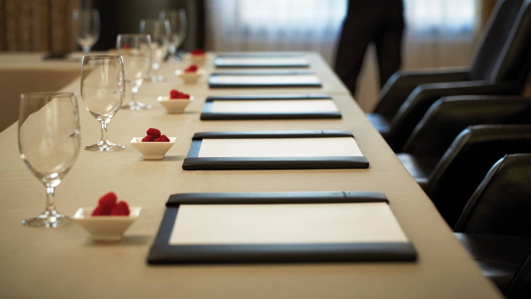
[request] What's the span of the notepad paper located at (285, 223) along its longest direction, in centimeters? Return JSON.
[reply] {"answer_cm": 29.8}
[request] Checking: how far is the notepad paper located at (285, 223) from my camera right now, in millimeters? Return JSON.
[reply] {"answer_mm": 1236}
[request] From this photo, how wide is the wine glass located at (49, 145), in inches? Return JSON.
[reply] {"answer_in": 3.1}
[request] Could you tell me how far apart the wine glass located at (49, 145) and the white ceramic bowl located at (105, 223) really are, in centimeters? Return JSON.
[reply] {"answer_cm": 12.6}
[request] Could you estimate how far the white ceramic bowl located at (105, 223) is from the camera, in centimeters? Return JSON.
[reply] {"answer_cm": 118.2}
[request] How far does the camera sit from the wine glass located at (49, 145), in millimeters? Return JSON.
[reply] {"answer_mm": 1198}
